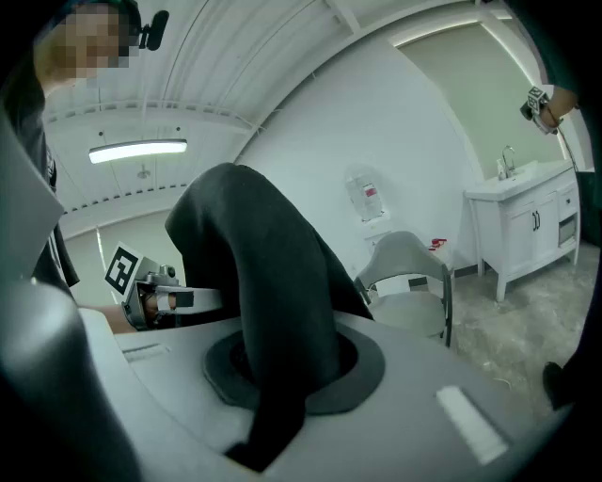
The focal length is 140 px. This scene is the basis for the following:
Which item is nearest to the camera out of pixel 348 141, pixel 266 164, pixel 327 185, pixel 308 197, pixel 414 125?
pixel 414 125

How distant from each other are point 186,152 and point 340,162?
94.09 inches

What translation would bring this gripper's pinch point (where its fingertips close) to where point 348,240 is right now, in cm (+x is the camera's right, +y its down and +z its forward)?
(55.3, -2.4, 143.1)

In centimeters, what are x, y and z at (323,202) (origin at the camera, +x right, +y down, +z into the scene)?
(27.3, -40.6, 160.7)

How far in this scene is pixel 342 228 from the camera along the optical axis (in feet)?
5.058

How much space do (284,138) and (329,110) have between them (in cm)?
69.0

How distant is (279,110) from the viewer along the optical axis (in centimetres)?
157.1

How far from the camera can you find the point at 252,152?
209.6 cm

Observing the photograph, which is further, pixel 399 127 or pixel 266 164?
pixel 266 164

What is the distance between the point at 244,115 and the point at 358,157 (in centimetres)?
172.6

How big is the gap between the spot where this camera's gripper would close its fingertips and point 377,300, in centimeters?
90.7

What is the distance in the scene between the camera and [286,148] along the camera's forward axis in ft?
5.559

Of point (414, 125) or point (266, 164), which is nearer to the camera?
point (414, 125)

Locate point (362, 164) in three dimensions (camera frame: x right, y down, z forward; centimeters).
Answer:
(61.3, -71.6, 122.8)

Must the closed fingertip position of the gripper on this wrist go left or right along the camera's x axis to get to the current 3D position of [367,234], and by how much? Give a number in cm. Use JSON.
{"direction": "right", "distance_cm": 58.0}

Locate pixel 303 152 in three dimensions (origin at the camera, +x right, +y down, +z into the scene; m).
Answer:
(0.047, -1.029, 1.575)

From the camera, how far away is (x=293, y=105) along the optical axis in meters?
1.444

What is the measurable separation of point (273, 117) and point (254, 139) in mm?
506

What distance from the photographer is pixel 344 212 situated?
148.1 centimetres

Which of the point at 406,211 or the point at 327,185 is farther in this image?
the point at 327,185

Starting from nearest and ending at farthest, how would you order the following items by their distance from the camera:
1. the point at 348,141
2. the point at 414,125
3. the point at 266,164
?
the point at 414,125 < the point at 348,141 < the point at 266,164

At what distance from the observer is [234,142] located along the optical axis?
2.033 meters

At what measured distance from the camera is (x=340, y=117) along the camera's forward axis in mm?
1186

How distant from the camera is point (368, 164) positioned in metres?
1.196

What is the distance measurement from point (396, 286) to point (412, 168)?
1.038 meters

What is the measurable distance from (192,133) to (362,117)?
7.265 feet

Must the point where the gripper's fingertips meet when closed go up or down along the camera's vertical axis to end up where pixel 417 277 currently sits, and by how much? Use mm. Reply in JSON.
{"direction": "down", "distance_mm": 326}
